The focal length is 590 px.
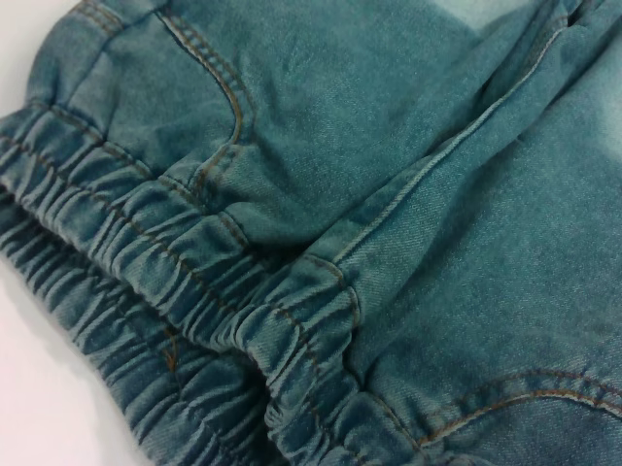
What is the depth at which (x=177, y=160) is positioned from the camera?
24.7 centimetres

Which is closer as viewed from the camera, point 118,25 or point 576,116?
point 118,25

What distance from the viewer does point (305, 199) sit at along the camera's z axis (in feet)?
0.819

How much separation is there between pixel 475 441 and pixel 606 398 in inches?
2.43

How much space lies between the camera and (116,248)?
21.7 cm

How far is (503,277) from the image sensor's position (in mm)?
260

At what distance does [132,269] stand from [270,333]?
0.055 m

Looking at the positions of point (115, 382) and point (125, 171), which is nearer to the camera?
point (115, 382)

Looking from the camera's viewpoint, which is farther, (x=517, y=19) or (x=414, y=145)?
(x=517, y=19)

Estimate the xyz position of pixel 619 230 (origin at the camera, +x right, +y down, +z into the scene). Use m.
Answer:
(0.153, -0.003, 0.291)

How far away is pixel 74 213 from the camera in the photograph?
0.221 metres

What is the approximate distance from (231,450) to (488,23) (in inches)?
10.98

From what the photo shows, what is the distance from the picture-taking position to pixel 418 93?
0.993ft

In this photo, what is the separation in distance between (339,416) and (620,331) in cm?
13.6

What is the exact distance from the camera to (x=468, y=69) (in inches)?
12.36

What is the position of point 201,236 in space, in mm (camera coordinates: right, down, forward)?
(-39, 0, 227)

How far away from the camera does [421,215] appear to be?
25.5 cm

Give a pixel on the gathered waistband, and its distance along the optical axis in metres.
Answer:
[146, 282], 0.214 metres
